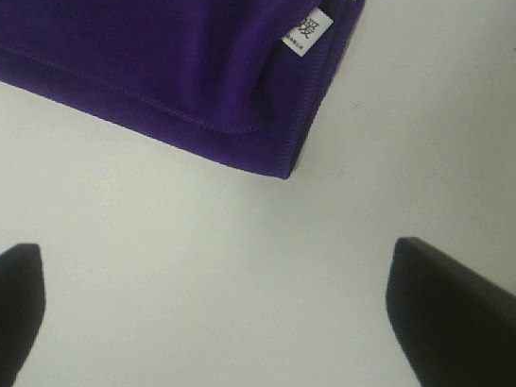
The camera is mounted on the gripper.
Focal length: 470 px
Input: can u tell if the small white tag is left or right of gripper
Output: Right
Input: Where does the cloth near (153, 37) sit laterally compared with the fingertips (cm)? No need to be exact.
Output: Left by 3 centimetres
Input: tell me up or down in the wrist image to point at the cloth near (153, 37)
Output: Up
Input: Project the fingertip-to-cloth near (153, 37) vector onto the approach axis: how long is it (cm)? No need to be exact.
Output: 19 centimetres
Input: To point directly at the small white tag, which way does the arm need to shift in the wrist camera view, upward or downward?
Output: Up
